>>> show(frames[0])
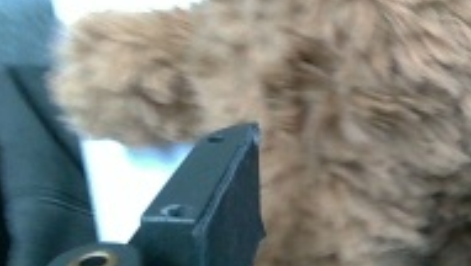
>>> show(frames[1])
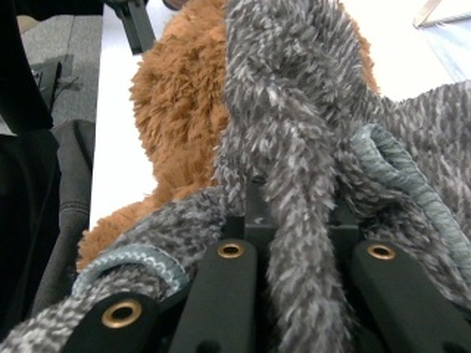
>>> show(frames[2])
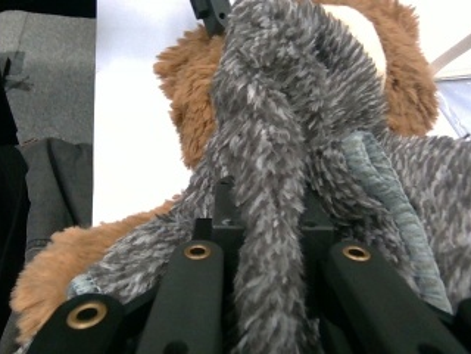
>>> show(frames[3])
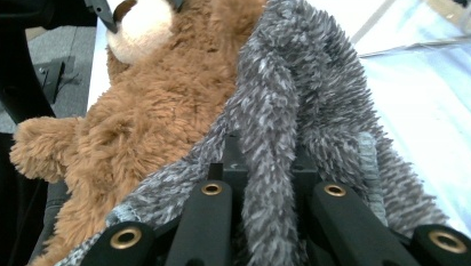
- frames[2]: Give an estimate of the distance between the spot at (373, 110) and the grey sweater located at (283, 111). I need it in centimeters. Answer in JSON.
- {"result_cm": 4.5}
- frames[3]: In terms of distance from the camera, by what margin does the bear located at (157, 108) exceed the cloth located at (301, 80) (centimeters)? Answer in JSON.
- {"result_cm": 5.6}
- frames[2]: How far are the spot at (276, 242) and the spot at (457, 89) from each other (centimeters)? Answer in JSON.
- {"result_cm": 33.3}
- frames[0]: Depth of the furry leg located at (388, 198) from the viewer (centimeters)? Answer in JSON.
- {"result_cm": 12.6}
